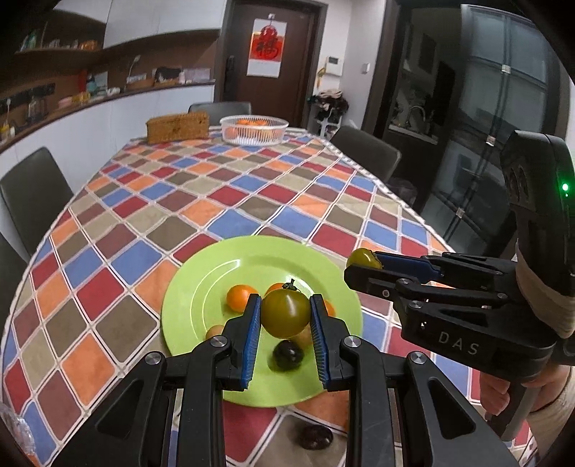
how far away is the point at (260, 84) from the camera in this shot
approximately 70.8 inches
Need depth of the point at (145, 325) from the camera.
approximately 7.8 inches
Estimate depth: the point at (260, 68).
approximately 66.0 inches
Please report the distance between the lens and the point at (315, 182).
approximately 20.8 inches
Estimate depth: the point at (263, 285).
approximately 10.3 inches
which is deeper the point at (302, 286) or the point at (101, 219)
the point at (101, 219)
